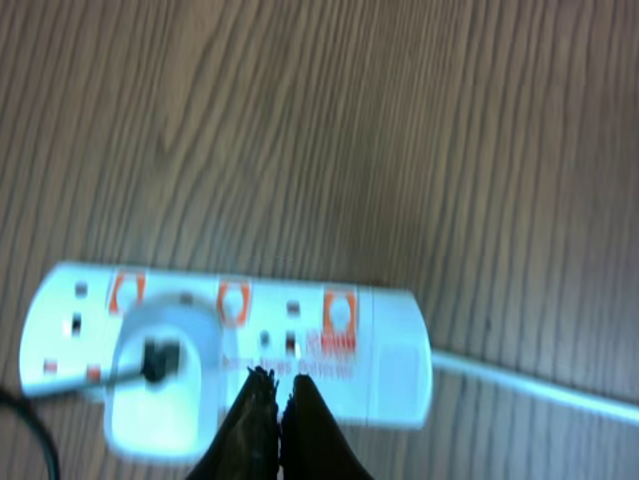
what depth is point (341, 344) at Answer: 8.6 in
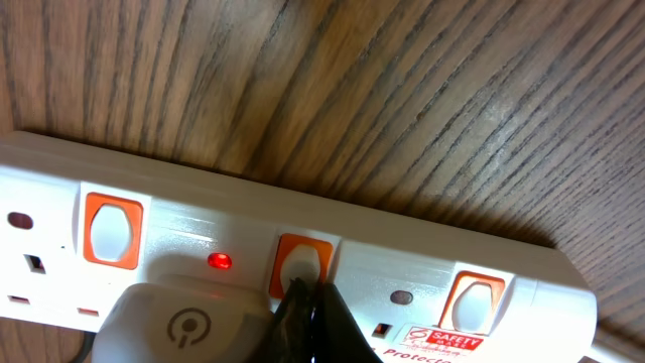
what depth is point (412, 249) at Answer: 3.8 in
